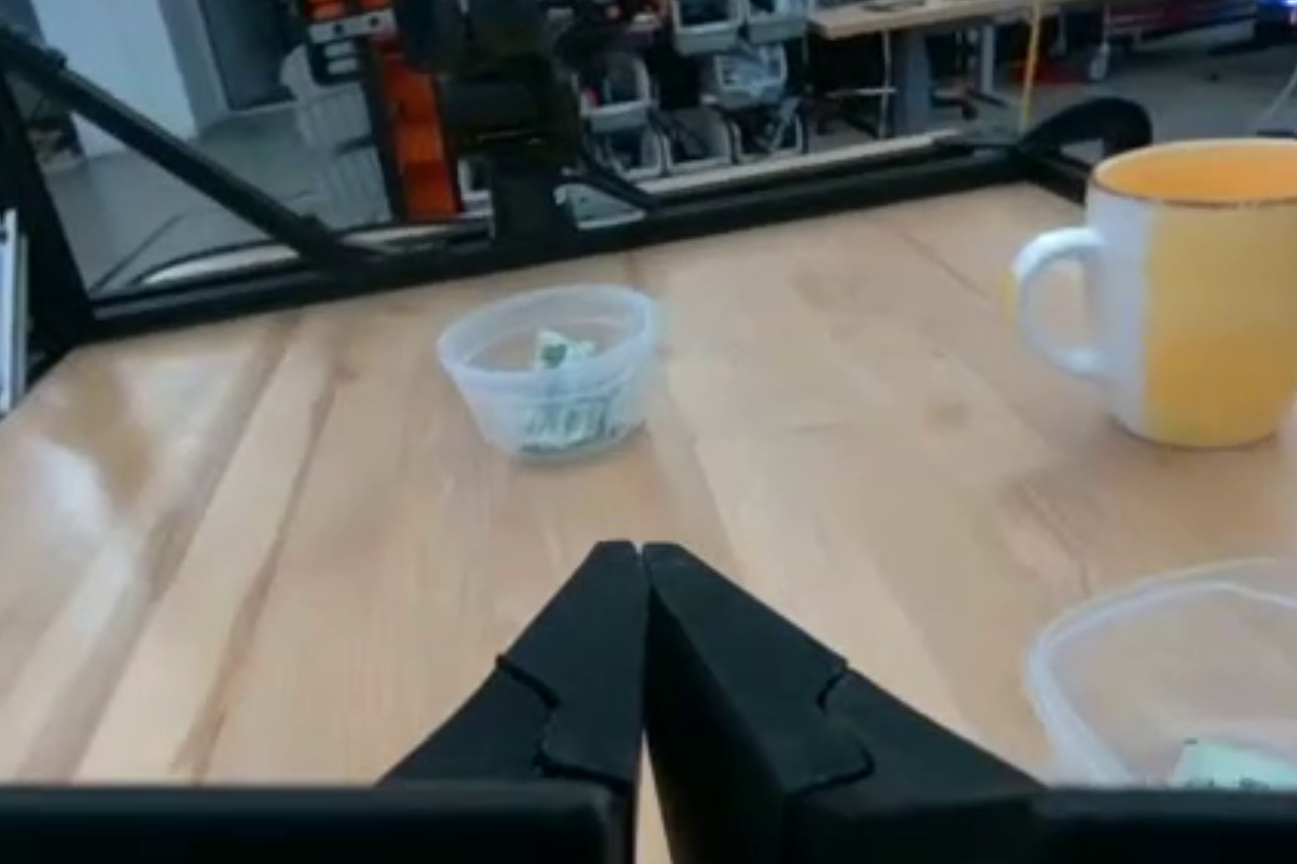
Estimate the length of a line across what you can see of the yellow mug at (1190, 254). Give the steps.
True size ≈ 12.1 cm
Edges: (1190, 142), (1190, 444)
Size in the image = 444 − 142 = 302 px
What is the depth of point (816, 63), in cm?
272.2
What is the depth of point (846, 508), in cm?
39.7
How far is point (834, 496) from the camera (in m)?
0.405
